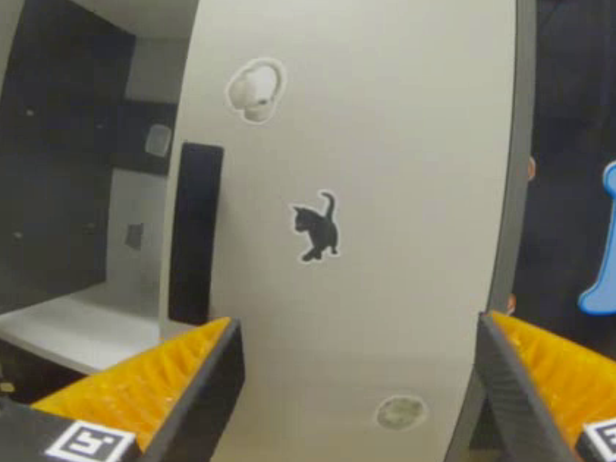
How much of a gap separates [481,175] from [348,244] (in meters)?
0.116

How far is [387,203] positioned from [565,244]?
57.6cm

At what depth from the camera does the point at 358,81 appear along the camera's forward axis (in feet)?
1.075

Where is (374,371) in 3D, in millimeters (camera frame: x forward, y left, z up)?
(364, -50, -130)

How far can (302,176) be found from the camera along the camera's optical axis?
0.343m

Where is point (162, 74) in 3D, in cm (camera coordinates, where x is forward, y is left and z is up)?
(67.8, 23.6, 26.8)

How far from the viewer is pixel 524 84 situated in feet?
1.039

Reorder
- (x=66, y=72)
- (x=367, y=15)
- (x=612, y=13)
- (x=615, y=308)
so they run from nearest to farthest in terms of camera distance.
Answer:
1. (x=367, y=15)
2. (x=66, y=72)
3. (x=612, y=13)
4. (x=615, y=308)

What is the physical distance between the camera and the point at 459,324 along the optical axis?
352 mm

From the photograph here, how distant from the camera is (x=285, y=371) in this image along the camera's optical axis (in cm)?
36.9

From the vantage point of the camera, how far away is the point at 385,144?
33.4 centimetres

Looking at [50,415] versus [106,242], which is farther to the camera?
[106,242]

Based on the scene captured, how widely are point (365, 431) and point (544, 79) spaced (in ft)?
2.170

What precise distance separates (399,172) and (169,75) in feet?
1.645

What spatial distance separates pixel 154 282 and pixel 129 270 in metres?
0.047

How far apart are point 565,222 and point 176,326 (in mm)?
676

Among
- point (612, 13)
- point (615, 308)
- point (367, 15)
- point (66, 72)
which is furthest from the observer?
point (615, 308)

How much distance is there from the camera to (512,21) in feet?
1.013

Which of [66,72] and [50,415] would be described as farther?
[66,72]

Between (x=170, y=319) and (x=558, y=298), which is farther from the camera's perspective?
(x=558, y=298)

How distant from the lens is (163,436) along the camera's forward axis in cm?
9.4

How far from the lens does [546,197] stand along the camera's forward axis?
0.735m

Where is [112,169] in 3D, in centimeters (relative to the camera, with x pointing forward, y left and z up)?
(70.2, 31.3, 9.7)
